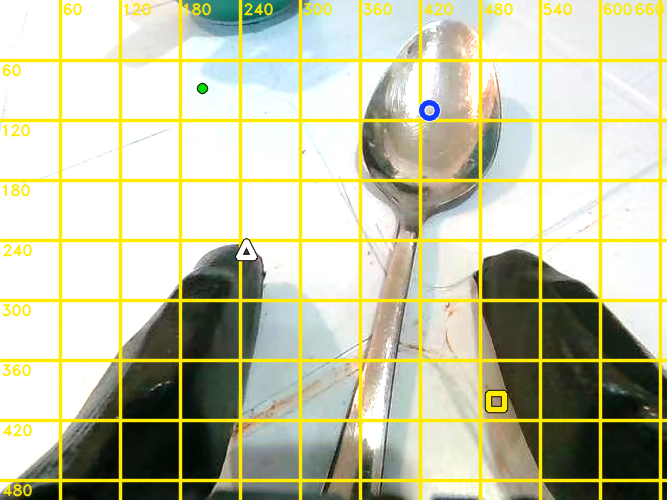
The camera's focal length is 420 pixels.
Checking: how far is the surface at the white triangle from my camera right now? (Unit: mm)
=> 97
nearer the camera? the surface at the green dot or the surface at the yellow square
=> surface at the yellow square
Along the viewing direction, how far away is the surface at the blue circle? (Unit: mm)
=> 117
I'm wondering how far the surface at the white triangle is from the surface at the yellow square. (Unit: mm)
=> 65
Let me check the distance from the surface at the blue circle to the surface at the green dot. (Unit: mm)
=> 94
